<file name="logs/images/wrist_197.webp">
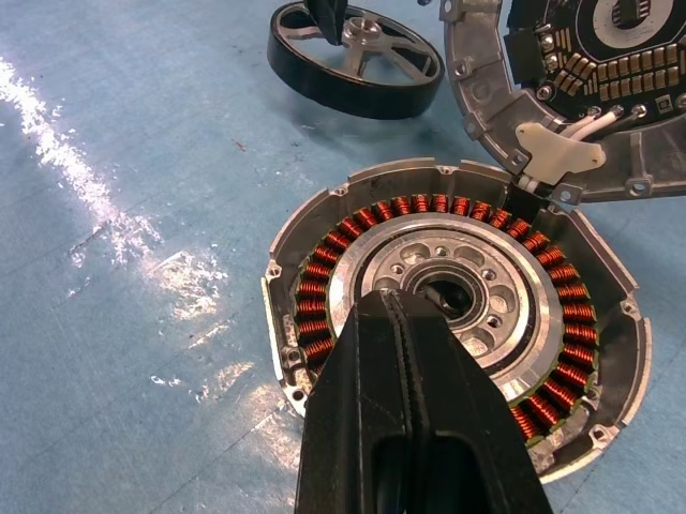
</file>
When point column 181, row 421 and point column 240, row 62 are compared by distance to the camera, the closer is point column 181, row 421.
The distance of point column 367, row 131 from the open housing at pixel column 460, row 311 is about 12 centimeters.
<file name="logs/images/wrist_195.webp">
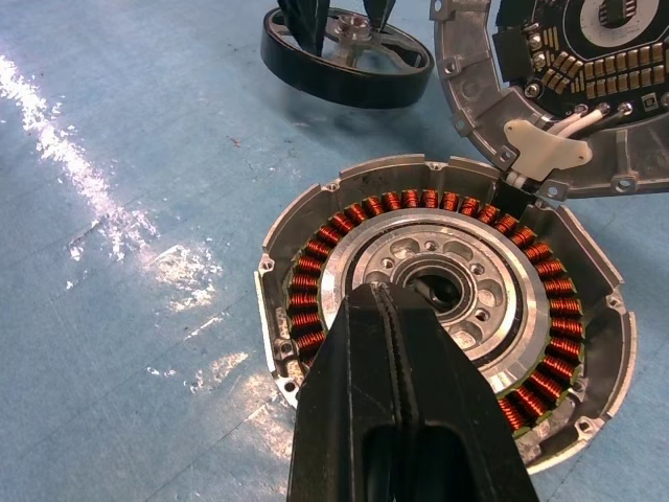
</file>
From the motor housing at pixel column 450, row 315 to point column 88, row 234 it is 14 centimeters.
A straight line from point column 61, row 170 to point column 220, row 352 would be 12 centimeters long.
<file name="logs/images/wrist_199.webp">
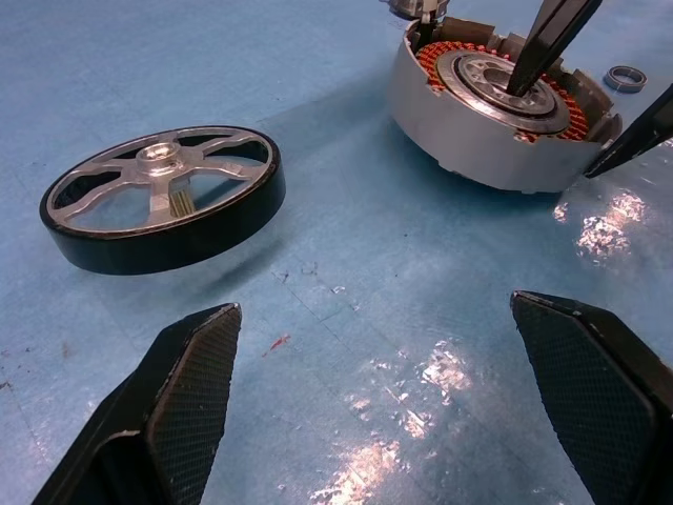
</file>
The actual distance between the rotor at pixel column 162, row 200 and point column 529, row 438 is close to 13 centimeters.
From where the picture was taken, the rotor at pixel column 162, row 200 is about 13 centimeters away.
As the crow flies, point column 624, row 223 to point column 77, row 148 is 24 centimeters.
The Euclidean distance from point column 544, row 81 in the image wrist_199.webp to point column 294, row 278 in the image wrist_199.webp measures 14 centimeters.
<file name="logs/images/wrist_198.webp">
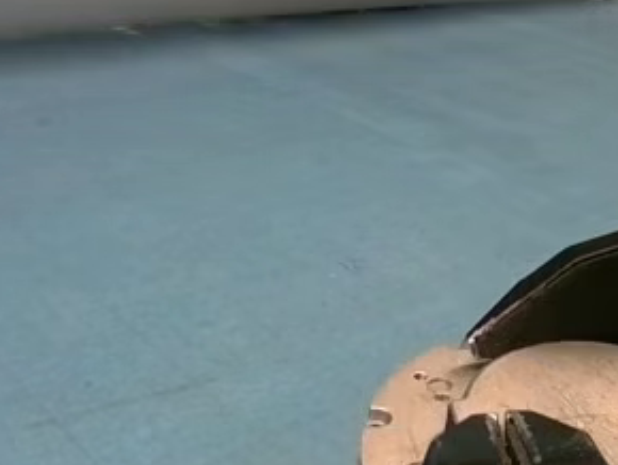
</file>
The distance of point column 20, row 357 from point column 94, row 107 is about 21 centimeters.
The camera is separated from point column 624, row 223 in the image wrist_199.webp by 17 centimeters.
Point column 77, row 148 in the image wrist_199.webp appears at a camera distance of 19 centimeters.
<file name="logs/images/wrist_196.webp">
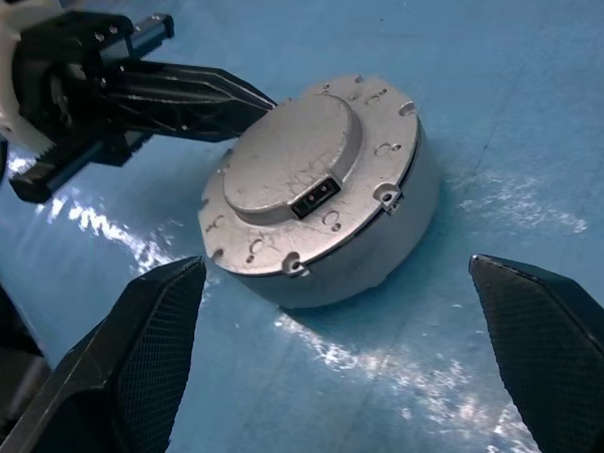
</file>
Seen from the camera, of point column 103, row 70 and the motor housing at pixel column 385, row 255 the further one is point column 103, row 70.
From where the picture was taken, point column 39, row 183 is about 15 centimeters away.
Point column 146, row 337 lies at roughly 7 centimeters from the camera.
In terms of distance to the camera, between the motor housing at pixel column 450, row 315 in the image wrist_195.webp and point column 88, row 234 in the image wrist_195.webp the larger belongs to point column 88, row 234 in the image wrist_195.webp.
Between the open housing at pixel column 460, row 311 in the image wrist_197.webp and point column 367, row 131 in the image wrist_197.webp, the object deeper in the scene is point column 367, row 131 in the image wrist_197.webp.
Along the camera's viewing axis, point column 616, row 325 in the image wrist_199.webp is 8 centimeters out.
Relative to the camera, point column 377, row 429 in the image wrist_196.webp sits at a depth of 13 centimeters.
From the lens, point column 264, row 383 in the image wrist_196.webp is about 16 centimeters away.
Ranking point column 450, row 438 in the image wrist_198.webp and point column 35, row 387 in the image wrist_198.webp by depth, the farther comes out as point column 35, row 387 in the image wrist_198.webp.
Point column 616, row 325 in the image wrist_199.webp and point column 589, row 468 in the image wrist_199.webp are 3 centimeters apart.
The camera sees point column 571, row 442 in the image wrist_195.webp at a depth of 9 centimeters.
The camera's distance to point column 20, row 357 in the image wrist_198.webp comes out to 24 centimeters.
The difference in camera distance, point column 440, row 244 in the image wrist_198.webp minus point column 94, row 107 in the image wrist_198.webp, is -12 centimeters.
